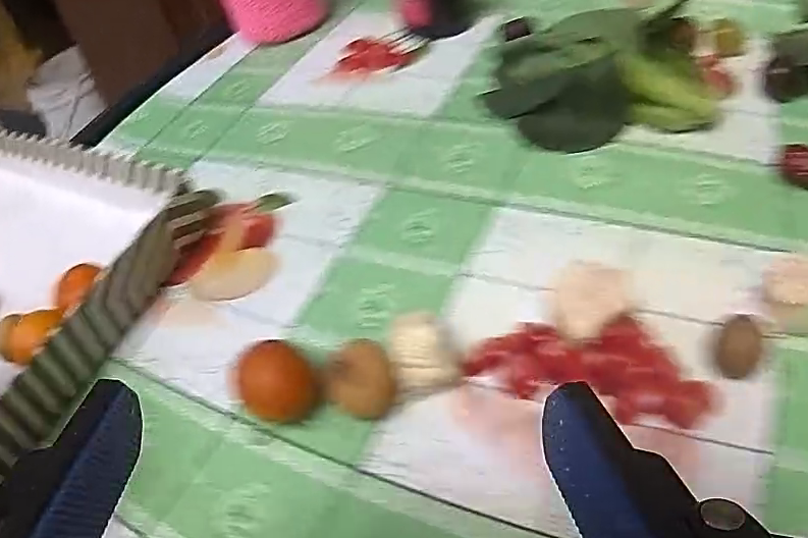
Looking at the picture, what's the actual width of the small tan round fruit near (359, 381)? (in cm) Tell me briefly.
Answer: 2.5 centimetres, roughly.
